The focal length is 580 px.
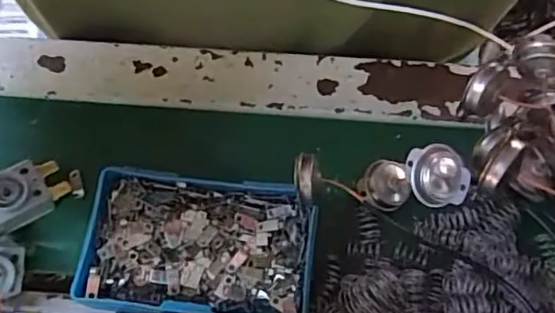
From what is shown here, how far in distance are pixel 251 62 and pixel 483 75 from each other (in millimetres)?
149

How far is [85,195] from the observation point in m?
0.335

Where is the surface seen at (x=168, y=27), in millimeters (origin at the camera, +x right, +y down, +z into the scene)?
(-66, -78, 355)

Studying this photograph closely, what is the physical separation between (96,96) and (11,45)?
66 mm

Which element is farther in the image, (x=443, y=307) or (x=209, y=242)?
(x=209, y=242)

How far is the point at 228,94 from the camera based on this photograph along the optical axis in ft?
1.134

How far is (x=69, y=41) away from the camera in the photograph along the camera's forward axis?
1.186ft

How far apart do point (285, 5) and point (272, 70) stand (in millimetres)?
39

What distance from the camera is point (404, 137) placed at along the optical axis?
334 millimetres

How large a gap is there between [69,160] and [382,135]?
0.184 metres

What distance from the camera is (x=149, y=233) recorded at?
312 millimetres

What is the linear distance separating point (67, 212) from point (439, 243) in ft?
0.671

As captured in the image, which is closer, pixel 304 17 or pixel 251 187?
pixel 251 187

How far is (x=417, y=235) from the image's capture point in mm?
309

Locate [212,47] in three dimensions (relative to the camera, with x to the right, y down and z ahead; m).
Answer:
(-0.039, -0.066, 0.356)

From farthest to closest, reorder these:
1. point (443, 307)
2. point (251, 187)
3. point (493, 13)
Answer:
point (493, 13), point (251, 187), point (443, 307)

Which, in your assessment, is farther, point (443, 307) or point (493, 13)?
point (493, 13)

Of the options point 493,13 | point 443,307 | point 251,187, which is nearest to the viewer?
point 443,307

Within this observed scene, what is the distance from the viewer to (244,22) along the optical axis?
1.148ft

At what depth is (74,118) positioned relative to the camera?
0.353 metres

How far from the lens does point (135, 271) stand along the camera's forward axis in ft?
1.005

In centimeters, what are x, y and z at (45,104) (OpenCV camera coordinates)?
(-13.7, -3.0, 35.0)
